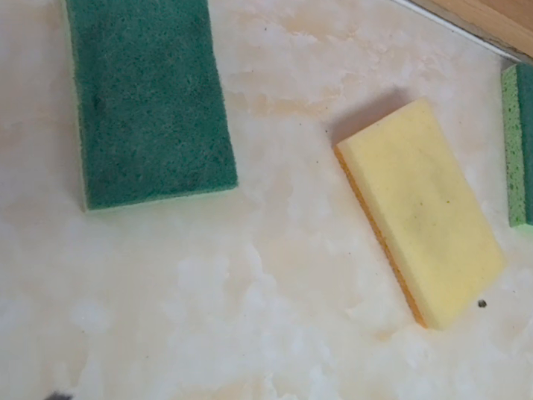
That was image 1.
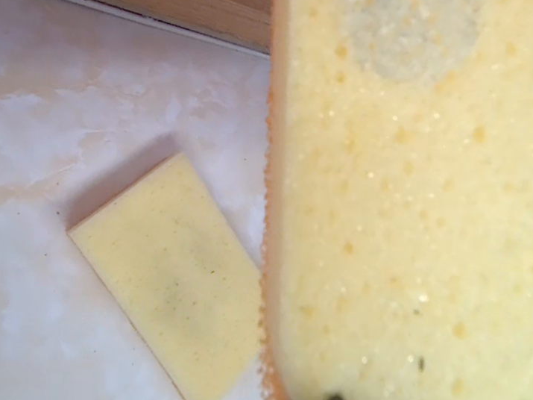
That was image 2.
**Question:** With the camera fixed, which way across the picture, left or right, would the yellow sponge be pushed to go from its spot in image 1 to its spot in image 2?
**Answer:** left

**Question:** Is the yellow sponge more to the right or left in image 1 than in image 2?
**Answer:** right

